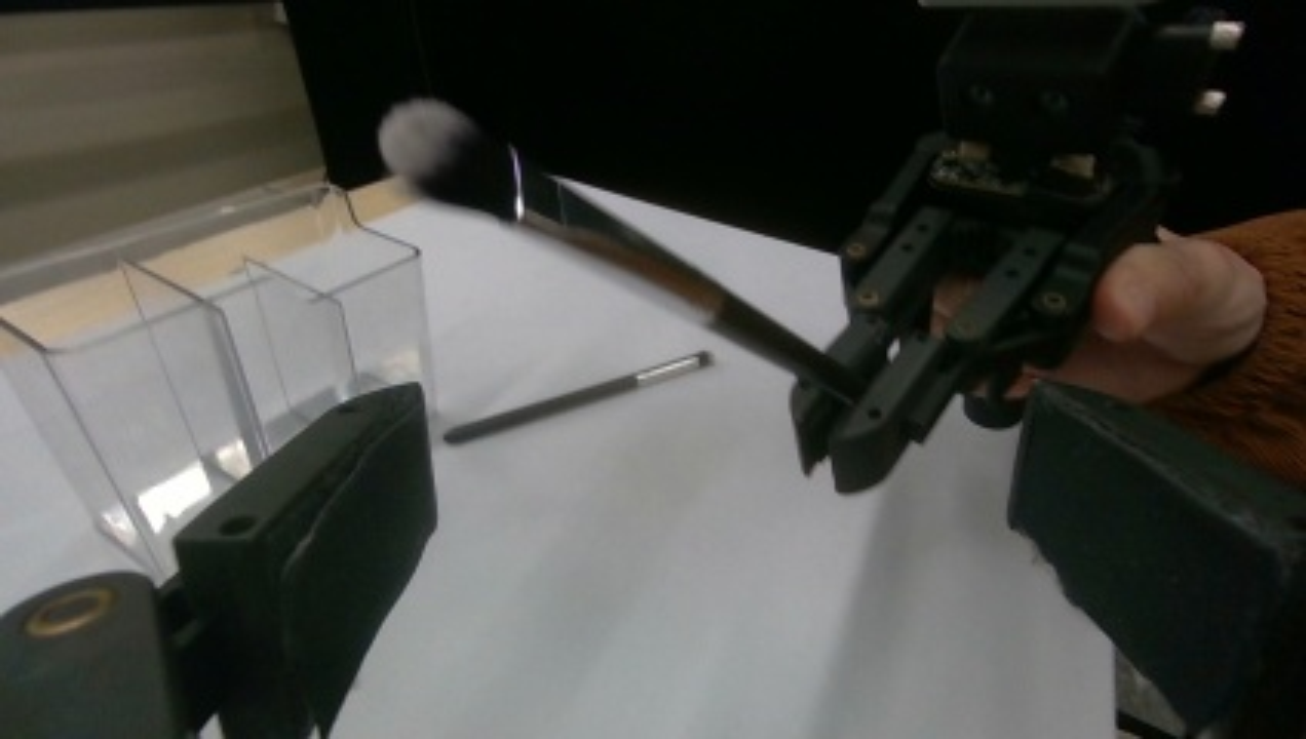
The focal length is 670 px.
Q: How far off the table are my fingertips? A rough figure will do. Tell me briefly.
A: The drop is 14 centimeters.
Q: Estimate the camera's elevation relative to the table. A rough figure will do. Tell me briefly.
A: It's 21 centimeters up.
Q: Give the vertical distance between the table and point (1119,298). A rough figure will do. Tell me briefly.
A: Its height is 14 centimeters.
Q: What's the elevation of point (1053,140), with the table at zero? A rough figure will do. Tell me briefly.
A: Its height is 17 centimeters.
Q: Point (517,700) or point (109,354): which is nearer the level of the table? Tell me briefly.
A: It's point (517,700).
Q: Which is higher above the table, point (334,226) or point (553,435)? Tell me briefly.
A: Point (334,226) is higher.
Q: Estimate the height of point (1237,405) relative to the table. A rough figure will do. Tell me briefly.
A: Its height is 8 centimeters.
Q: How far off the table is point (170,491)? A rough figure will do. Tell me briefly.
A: It's 4 centimeters up.
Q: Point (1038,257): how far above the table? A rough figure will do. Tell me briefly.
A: Its height is 15 centimeters.
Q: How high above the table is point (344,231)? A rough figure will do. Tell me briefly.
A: It's 8 centimeters up.
